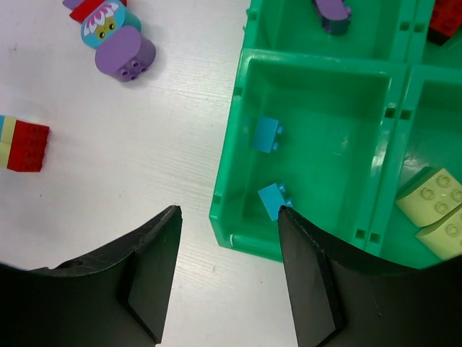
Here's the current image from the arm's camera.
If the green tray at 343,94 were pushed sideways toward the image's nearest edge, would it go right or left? right
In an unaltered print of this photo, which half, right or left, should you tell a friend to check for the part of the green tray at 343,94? right
